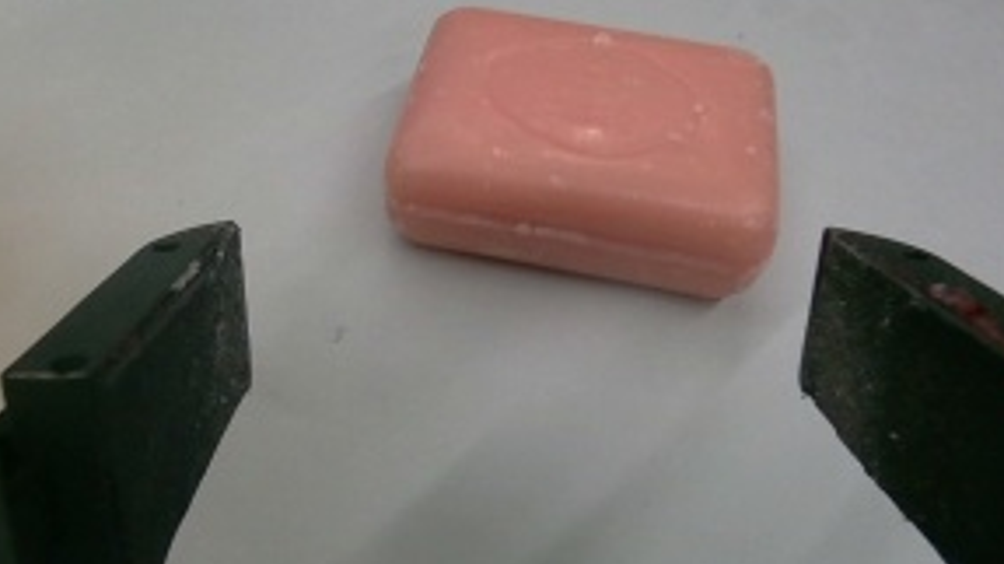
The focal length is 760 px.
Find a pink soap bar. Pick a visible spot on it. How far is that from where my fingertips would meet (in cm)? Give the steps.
Where the fingertips would meet: at (516, 278), depth ≈ 11.4 cm
Pink soap bar: at (582, 152), depth ≈ 14.7 cm
Forward = object depth − fingertip depth = 14.7 − 11.4 = 3.3 cm
Right of the fingertips ≈ 1.6 cm
Down from the fingertips ≈ -2.2 cm
Straight-line distance = √(forward² + right² + down²) = √(3.3² + 1.6² + (-2.2)²) = 4.3 cm
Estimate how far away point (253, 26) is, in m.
0.206
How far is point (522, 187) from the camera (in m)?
0.145
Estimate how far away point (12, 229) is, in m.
0.165
